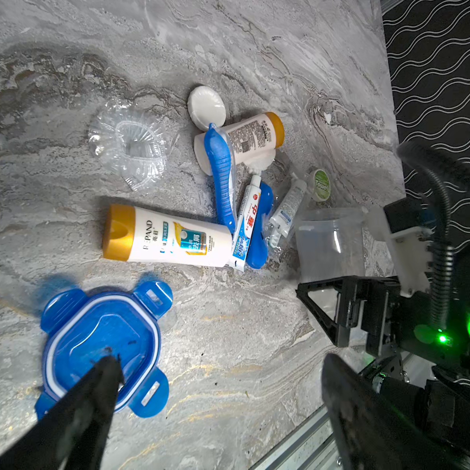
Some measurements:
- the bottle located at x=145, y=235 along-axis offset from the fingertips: 12.5 cm.
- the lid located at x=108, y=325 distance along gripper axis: 9.2 cm.
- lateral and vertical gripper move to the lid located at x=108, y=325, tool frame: Left: 9.1 cm, down: 7.7 cm.
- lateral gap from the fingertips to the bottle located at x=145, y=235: Left: 6.2 cm.
